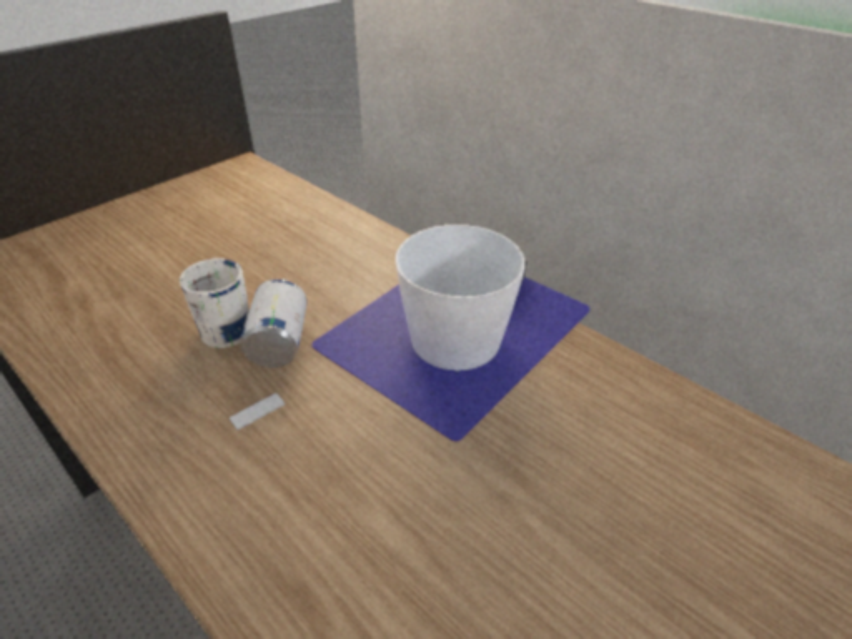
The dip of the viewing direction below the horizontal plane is 40 degrees.
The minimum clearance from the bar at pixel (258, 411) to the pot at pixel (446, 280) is 18.8 cm.
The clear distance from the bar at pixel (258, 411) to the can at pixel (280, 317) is 4.6 cm.
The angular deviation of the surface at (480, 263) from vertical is 8 degrees.
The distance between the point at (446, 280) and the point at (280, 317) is 24.4 cm.
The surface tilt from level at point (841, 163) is 90 degrees.
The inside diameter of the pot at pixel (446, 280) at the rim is 16.0 cm.
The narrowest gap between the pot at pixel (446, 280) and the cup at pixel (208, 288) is 21.4 cm.
